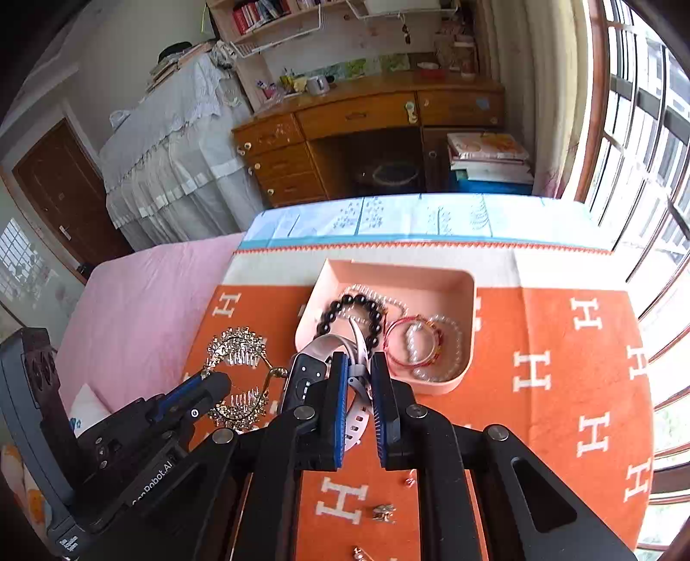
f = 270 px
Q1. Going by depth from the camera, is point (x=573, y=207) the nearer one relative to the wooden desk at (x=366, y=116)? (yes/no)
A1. Yes

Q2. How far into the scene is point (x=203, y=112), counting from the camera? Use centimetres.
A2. 91 centimetres

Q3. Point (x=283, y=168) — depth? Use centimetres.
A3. 115 centimetres

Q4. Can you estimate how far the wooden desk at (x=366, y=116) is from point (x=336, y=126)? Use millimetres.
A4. 136 millimetres

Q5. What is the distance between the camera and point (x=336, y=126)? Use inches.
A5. 37 inches

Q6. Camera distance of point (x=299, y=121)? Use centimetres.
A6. 93 centimetres

